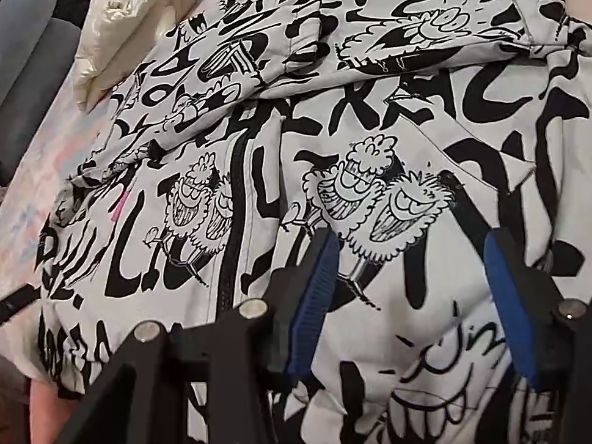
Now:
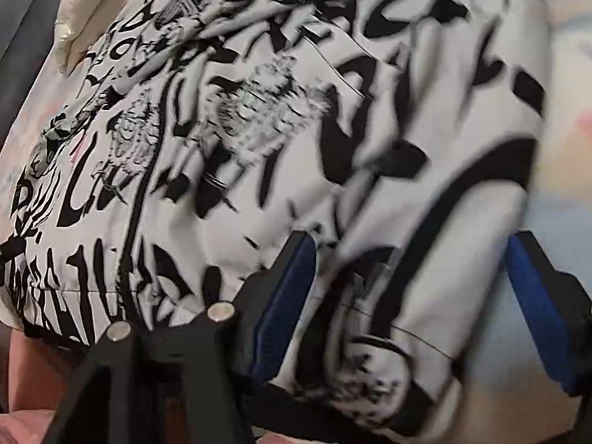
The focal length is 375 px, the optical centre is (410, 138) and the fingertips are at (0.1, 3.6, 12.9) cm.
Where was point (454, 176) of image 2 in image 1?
out of view
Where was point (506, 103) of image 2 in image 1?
out of view
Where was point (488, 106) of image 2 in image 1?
out of view
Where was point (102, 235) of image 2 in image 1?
[180, 320]
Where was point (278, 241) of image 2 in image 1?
[438, 338]
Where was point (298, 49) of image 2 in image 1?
[396, 128]
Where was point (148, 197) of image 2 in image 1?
[240, 283]
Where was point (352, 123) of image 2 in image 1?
[499, 220]
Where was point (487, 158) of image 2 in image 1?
out of view
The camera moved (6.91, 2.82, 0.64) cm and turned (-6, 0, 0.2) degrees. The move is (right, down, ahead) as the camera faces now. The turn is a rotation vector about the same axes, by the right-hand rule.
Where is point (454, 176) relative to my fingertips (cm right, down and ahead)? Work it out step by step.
Match in image 1: out of view, so can't triangulate
Depth ≈ 13.5 cm
Right of the camera = (x − centre x) × depth ÷ focal length = (454 − 410) × 13.5 ÷ 375 = 1.6 cm
Down from the camera = (y − centre y) × depth ÷ focal length = (176 − 138) × 13.5 ÷ 375 = 1.4 cm
From the fingertips = (right, down, depth) − fingertips = (1.6, 1.4, 13.5) − (0.1, 3.6, 12.9) = (1.5, -2.2, 0.6) cm
Between the fingers? no
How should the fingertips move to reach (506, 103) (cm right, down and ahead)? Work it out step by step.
Match in image 1: out of view, so can't triangulate
Depth ≈ 14.5 cm
Right of the camera = (x − centre x) × depth ÷ focal length = (506 − 410) × 14.5 ÷ 375 = 3.7 cm
Down from the camera = (y − centre y) × depth ÷ focal length = (103 − 138) × 14.5 ÷ 375 = -1.4 cm
From the fingertips = (right, down, depth) − fingertips = (3.7, -1.4, 14.5) − (0.1, 3.6, 12.9) = (3.6, -5.0, 1.6) cm
Between the fingers? no
